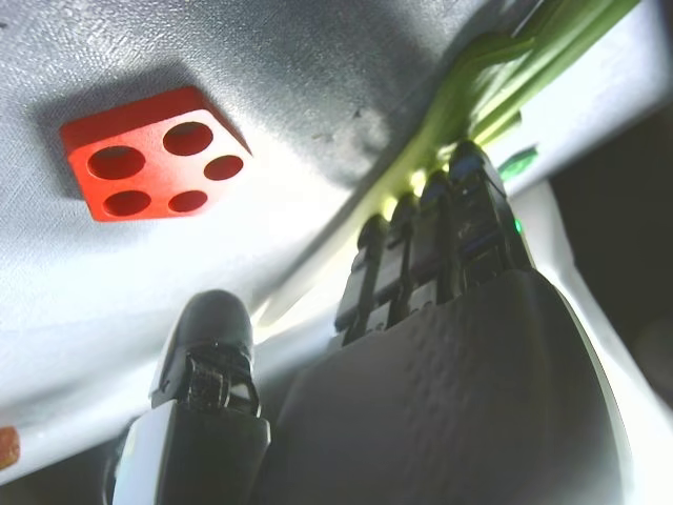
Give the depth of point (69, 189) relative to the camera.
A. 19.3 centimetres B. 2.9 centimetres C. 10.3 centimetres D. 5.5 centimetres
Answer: C
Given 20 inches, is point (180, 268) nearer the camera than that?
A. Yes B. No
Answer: A
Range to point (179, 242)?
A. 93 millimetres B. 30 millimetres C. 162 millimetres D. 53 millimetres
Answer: C
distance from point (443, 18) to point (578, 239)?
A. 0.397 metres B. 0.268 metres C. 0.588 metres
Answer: C
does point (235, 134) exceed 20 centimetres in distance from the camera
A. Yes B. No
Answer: B
